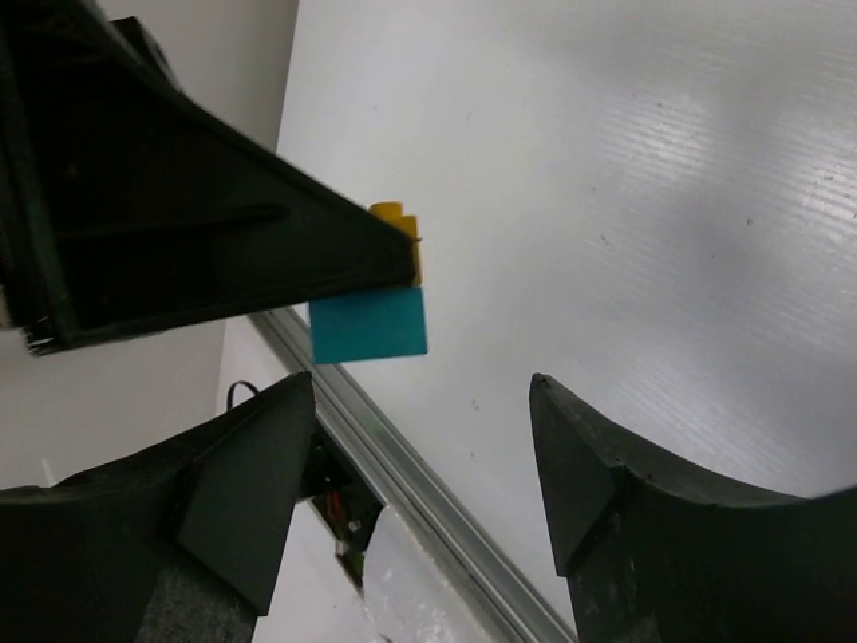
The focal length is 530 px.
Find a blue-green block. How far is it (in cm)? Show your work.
Pixel: (376, 324)
Edges: (311, 330), (425, 320)
Apparent size = √((425 − 311)² + (330 − 320)²) = 114 px
Real size ≈ 3.1 cm
Distance = focal length × real size / apparent size = 530 × 3.1 / 114 = 14.4 cm
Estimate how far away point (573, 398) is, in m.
0.119
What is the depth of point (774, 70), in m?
0.235
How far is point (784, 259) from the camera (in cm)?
23.8
